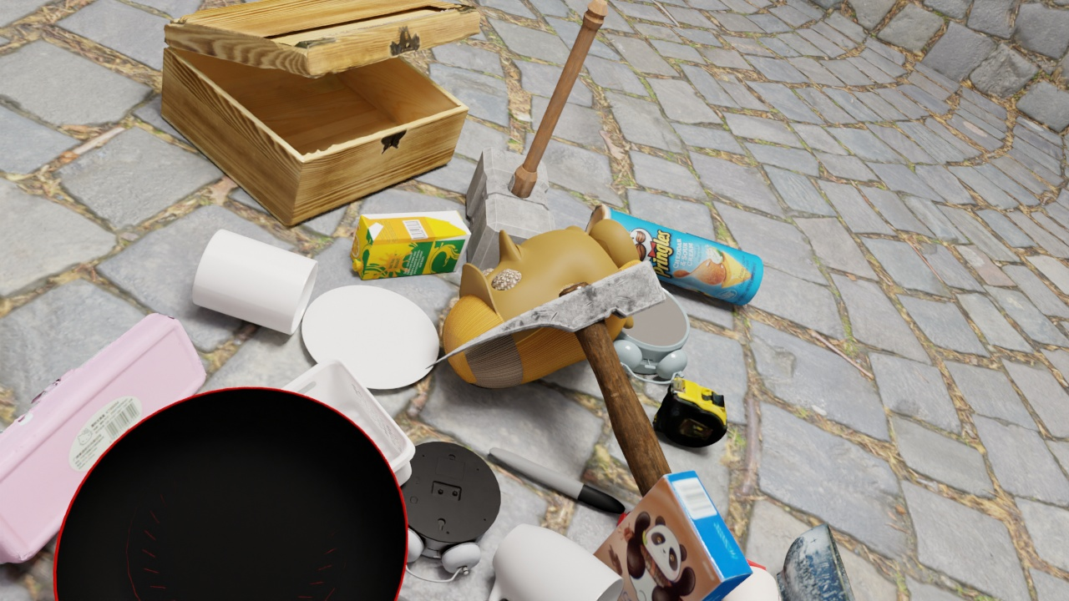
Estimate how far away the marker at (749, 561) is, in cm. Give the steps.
Edge pixels: (618, 518), (764, 566)
True span parallel to the image plane ~ 14.2 cm
Span in pixels = sqrt((764 - 618)**2 + (566 - 518)**2) = 154 px
Focal length ~ 770 px
Distance = focal length * true span / span in pixels = 770 * 14.2 / 154 = 71.0 cm
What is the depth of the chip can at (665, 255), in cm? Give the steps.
Edge pixels: (586, 227), (760, 284)
True span parallel to the image plane ~ 23.7 cm
Span in pixels = sqrt((760 - 586)**2 + (284 - 227)**2) = 183 px
Distance = focal length * true span / span in pixels = 770 * 23.7 / 183 = 99.7 cm
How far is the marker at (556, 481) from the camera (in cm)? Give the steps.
Edge pixels: (488, 453), (625, 511)
True span parallel to the image plane ~ 13.9 cm
Span in pixels = sqrt((625 - 488)**2 + (511 - 453)**2) = 149 px
Distance = focal length * true span / span in pixels = 770 * 13.9 / 149 = 71.8 cm
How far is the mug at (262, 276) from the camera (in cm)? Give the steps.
Edge pixels: (199, 263), (310, 299)
True span parallel to the image plane ~ 11.1 cm
Span in pixels = sqrt((310 - 199)**2 + (299 - 263)**2) = 117 px
Distance = focal length * true span / span in pixels = 770 * 11.1 / 117 = 73.1 cm
